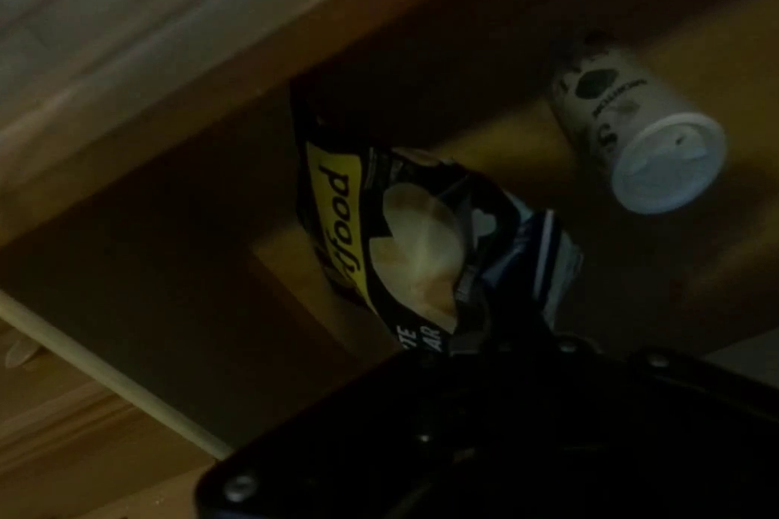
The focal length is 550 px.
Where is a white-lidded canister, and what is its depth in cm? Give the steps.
Pixel: (633, 128)
Opposite edges: (599, 170), (668, 84)
Size in pixels = √((668 - 599)² + (170 - 84)²) = 110 px
True size ≈ 3.9 cm
Distance from the camera = focal length · true size / size in pixels = 550 · 3.9 / 110 = 19.5 cm
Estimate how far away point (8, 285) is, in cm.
15.5
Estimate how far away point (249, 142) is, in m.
0.263
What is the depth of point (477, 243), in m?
0.159
